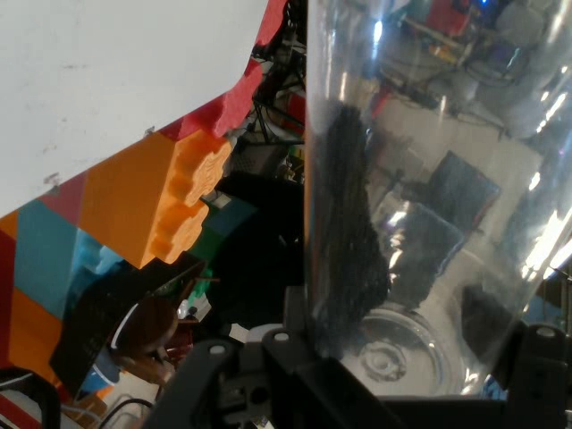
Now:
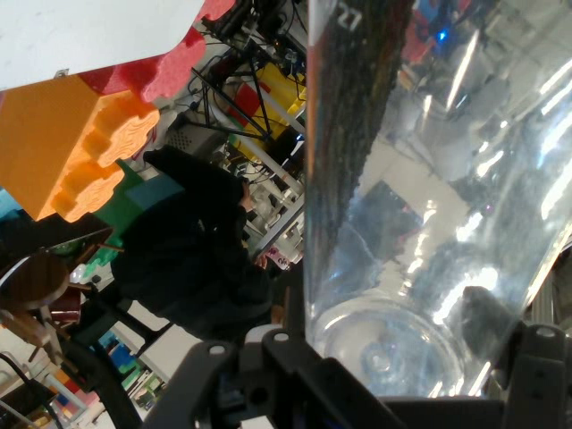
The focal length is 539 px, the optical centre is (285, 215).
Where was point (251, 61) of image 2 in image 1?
[296, 70]
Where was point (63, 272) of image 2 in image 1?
[171, 311]
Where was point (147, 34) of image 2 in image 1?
[214, 75]
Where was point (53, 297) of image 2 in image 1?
[166, 336]
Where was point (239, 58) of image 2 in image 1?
[284, 71]
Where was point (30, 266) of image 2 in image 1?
[140, 312]
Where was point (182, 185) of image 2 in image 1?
[255, 205]
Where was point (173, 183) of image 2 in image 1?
[247, 205]
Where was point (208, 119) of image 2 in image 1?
[267, 136]
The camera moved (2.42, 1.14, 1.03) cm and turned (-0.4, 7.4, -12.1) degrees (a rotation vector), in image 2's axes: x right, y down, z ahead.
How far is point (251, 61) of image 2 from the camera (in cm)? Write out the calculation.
Same point in image 1: (296, 70)
Lens distortion: small
With the camera's turn undone = (296, 70) rotated by (0.4, -7.4, 12.1) degrees = (257, 64)
Disparity in x = 257 - 251 = 6 px, too small to triangulate
Estimated depth ≈ 209.9 cm
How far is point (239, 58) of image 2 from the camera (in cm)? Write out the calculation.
Same point in image 1: (284, 71)
Lens distortion: small
With the camera's turn undone = (284, 71) rotated by (0.4, -7.4, 12.1) degrees = (245, 62)
Disparity in x = 245 - 239 = 6 px, too small to triangulate
Estimated depth ≈ 224.9 cm
